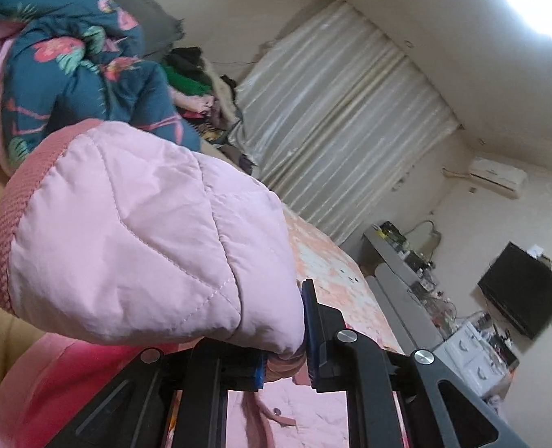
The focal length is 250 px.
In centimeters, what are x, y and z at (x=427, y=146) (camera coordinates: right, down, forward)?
(188.0, -97.5, 260.9)

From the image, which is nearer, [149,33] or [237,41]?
[149,33]

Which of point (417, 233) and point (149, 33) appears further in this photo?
point (417, 233)

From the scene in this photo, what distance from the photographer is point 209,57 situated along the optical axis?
2249 millimetres

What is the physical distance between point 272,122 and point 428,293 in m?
2.39

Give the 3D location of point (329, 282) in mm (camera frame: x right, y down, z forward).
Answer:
(243, 270, 1114)

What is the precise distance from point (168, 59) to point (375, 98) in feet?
7.11

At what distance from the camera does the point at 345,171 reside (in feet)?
9.07

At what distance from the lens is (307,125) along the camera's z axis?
252.4cm

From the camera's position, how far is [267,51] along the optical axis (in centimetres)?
228.5

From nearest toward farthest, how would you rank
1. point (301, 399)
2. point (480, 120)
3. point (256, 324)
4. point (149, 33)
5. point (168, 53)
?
point (256, 324) < point (301, 399) < point (149, 33) < point (168, 53) < point (480, 120)

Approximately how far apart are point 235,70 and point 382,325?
8.823 feet

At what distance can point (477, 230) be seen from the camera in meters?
1.99

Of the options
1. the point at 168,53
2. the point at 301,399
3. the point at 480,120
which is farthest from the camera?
the point at 480,120

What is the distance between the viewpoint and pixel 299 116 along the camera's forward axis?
252.8 cm

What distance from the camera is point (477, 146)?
7.993ft

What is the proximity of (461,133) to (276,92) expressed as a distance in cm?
249.8

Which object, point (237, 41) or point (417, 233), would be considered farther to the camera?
point (417, 233)

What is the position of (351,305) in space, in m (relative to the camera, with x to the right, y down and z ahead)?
(0.337, 0.370, 1.053)

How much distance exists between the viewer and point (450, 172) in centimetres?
273.8

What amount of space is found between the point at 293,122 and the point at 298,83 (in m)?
0.46

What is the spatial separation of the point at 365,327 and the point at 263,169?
82.18 inches

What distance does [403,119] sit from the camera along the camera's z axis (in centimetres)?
249.9
